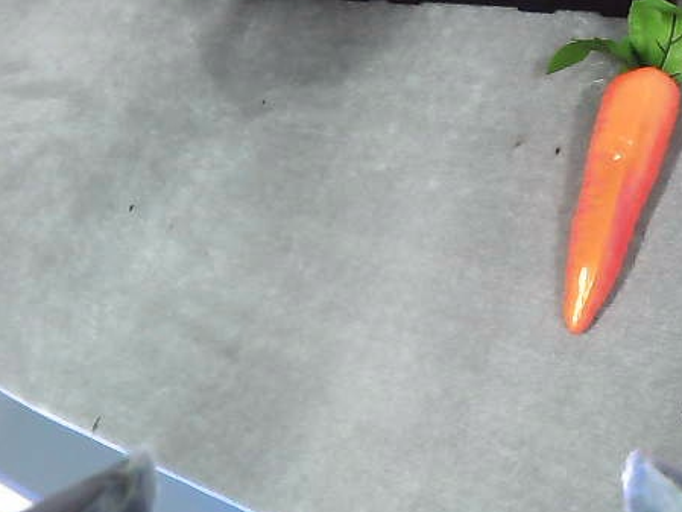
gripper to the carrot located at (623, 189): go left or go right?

right

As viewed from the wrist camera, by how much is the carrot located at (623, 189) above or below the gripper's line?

up by 1.8 centimetres

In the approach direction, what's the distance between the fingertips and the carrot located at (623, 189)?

23.2 centimetres

